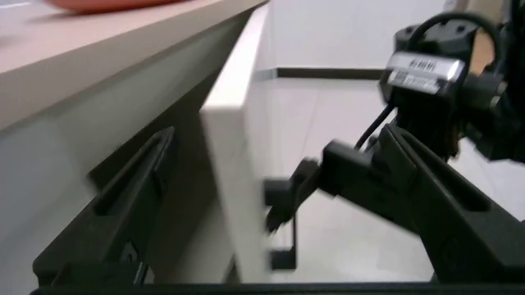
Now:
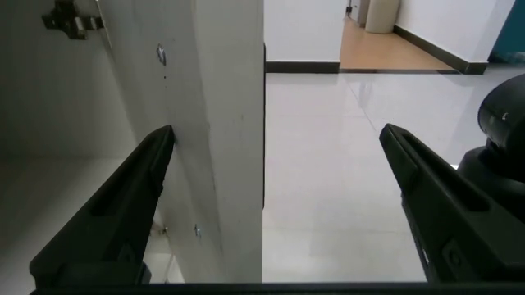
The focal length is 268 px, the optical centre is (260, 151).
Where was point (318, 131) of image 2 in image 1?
hidden
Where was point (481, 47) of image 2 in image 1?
out of view
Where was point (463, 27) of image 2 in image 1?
out of view
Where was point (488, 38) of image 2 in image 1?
out of view
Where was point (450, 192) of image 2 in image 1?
on the gripper
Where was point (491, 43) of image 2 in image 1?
out of view
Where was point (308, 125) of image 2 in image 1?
hidden
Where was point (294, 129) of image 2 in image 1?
hidden
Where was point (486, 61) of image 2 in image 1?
out of view
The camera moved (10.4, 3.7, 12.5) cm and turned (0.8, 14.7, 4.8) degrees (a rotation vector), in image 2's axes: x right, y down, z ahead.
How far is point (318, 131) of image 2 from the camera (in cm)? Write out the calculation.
In image 1: hidden, so can't triangulate
Depth ≈ 119.2 cm
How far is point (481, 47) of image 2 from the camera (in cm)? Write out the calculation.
In image 1: out of view, so can't triangulate
Depth ≈ 170.0 cm
